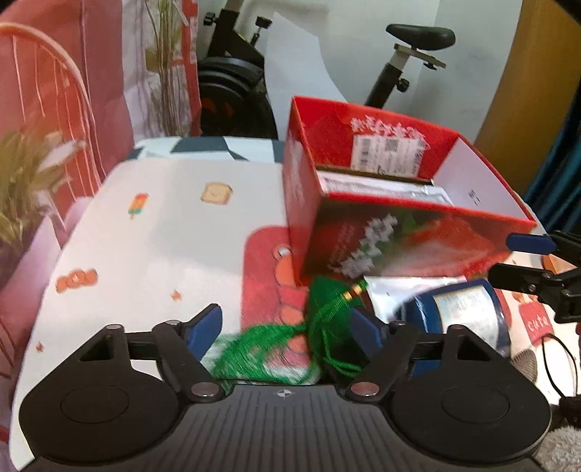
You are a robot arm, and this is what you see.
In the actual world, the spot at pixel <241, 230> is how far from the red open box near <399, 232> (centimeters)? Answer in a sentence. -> The real-world distance between the spot at pixel <241, 230> and the red open box near <399, 232> is approximately 19.1 cm.
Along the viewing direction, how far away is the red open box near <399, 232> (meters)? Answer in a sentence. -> Looking through the camera, the red open box near <399, 232> is about 0.232 m away.
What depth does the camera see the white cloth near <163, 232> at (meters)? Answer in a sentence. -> Seen from the camera, the white cloth near <163, 232> lies at a depth of 0.317 m.
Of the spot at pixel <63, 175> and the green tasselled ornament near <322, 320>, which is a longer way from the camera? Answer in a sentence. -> Of the spot at pixel <63, 175> and the green tasselled ornament near <322, 320>, the more remote from the camera is the spot at pixel <63, 175>.
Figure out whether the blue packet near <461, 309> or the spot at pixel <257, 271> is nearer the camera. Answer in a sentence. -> In the comparison between the spot at pixel <257, 271> and the blue packet near <461, 309>, the closer to the camera is the blue packet near <461, 309>.
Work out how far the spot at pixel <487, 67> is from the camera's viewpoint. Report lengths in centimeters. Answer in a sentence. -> Measured from the camera, the spot at pixel <487, 67> is 53.6 cm away.
